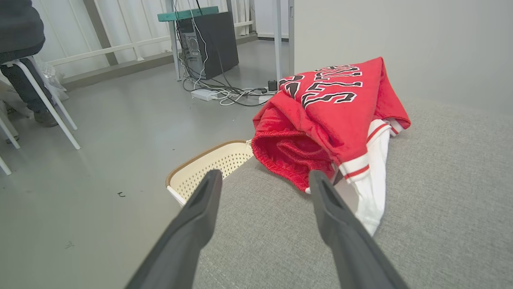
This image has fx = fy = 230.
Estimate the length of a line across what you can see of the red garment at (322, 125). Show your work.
Real size ≈ 20.9 cm
Endpoints: (252, 146), (401, 103)
Size in pixels = sqrt((401 - 252)^2 + (146 - 103)^2) = 155 px
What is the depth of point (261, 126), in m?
0.285
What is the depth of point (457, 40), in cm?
57.8
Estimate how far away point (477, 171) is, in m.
0.250
